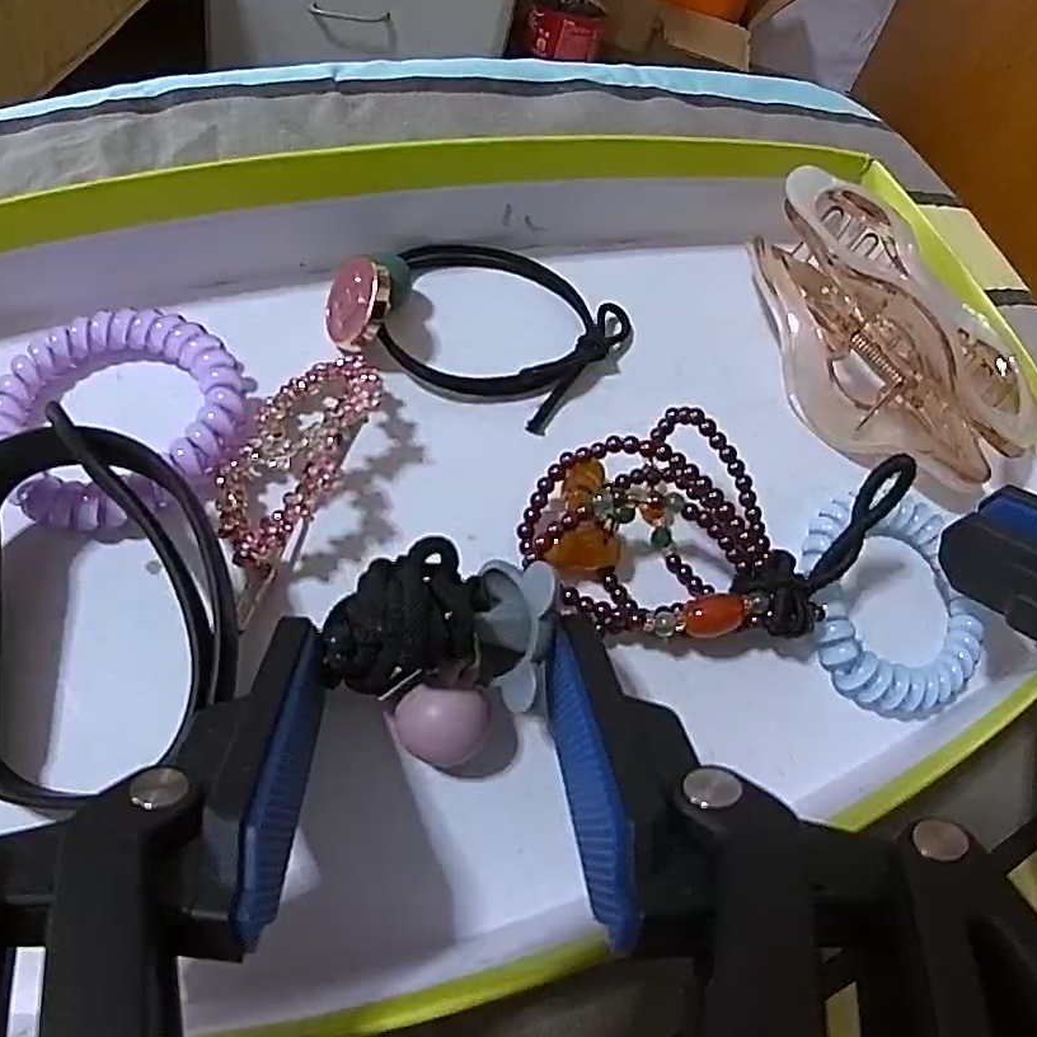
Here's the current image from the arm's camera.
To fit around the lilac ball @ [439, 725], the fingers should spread 0.015 m.
